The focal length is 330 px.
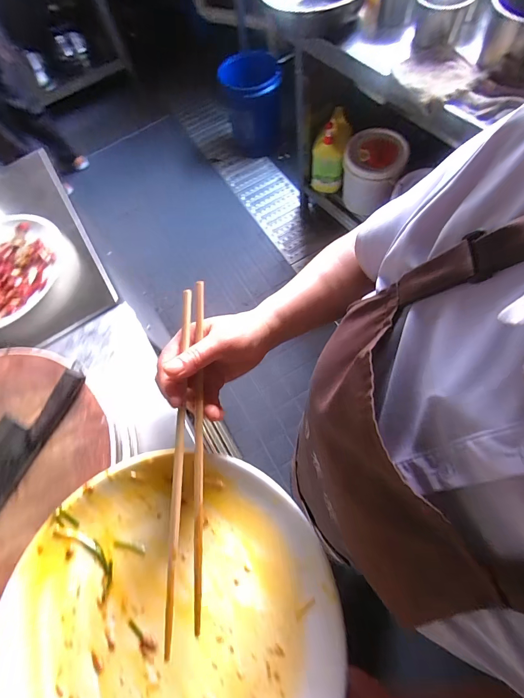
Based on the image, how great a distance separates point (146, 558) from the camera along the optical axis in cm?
31.5

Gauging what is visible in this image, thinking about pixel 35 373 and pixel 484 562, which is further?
pixel 35 373

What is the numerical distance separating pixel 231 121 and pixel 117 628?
2.435 m

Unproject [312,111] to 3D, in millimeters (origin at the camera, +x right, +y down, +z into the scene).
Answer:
(223, -1054, 1449)

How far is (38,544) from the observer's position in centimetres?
31.0

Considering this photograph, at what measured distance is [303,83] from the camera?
1341 mm

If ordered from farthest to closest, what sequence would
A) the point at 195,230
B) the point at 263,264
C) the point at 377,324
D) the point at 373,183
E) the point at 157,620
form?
the point at 195,230, the point at 263,264, the point at 373,183, the point at 157,620, the point at 377,324

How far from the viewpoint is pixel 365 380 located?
0.732 ft

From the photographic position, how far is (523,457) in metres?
0.155

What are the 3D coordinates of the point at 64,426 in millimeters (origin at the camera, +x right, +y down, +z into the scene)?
(-317, 124, 523)

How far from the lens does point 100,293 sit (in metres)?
0.785

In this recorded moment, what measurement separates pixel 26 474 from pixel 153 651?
354mm

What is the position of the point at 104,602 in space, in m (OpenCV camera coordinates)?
(-0.144, 0.233, 0.300)

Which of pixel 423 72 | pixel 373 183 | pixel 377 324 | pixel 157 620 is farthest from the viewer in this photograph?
pixel 373 183

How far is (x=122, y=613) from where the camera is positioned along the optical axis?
11.66 inches

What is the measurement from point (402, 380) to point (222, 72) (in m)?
2.501

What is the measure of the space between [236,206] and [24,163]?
1273mm

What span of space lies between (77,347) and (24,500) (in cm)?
29.9

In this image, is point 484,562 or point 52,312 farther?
point 52,312

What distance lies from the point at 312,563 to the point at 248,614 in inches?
2.81

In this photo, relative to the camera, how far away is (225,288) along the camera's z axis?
65.28 inches

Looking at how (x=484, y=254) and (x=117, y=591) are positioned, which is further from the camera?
(x=117, y=591)

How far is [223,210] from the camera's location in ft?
6.729
